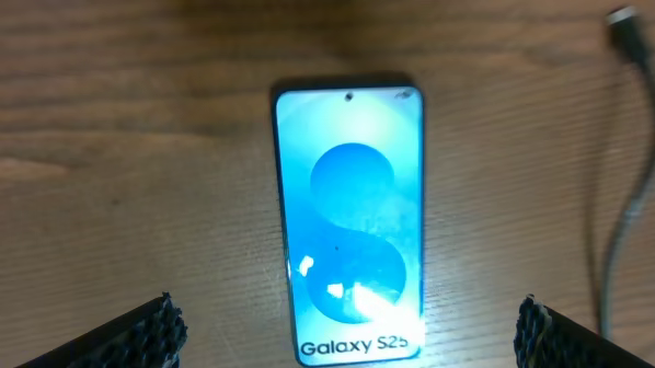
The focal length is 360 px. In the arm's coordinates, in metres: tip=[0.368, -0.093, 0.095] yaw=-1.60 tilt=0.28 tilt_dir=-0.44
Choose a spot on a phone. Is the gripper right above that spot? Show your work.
Phone: pixel (346, 119)
Spot straight below the gripper: (330, 224)
Offset right in the picture ≈ 0.007 m
Offset up in the picture ≈ 0.054 m
Picture right, in the arm's axes = (cos(yaw), sin(yaw)) = (cos(-1.60), sin(-1.60)) = (-0.029, -1.000)
Picture up, in the arm's axes = (-sin(yaw), cos(yaw)) = (1.000, -0.029)
Move = offset right * picture right + offset up * picture up = 0.007 * (-0.029, -1.000) + 0.054 * (1.000, -0.029) = (0.054, -0.009) m
Target = tip + move = (0.368, -0.093) + (0.054, -0.009) = (0.422, -0.102) m
Distance to move = sqrt(0.054^2 + (-0.009)^2) = 0.055 m
Lined up (within 0.02 m)? 0.055 >= 0.02, so no
